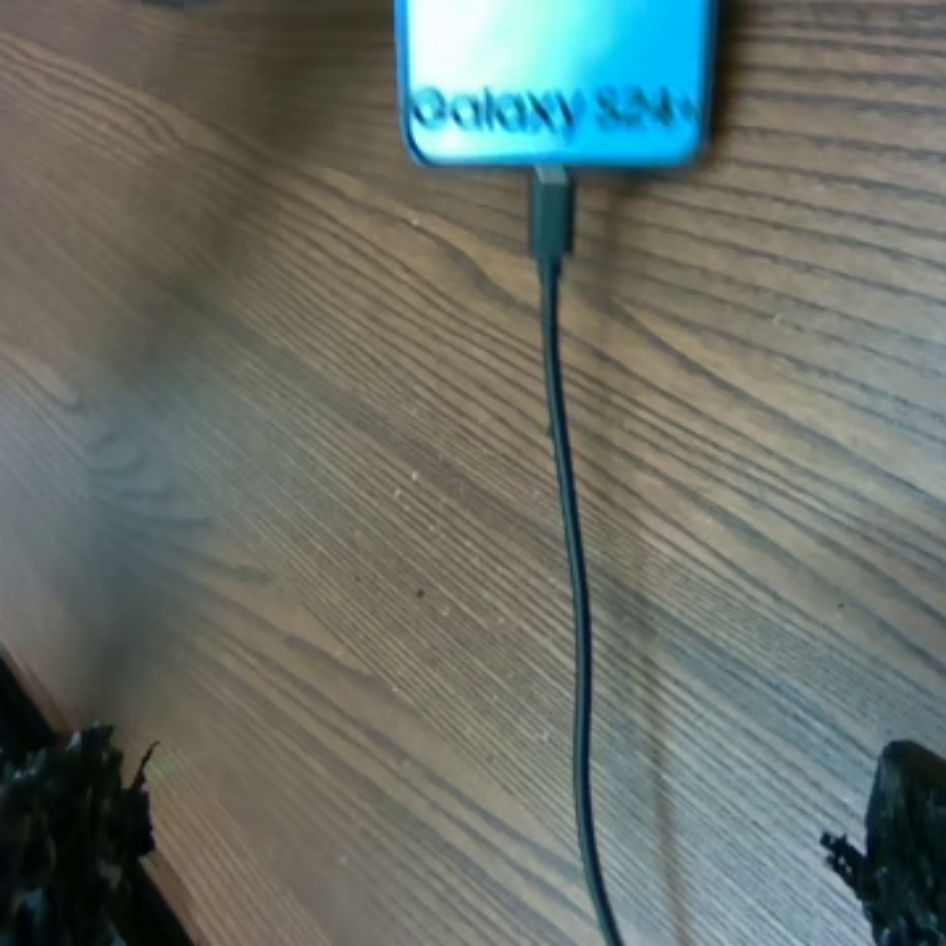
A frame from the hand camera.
Looking at the image, is the phone situated on the gripper's left or right?

right

What's the remaining forward stroke to the phone in millimetres?

151 mm

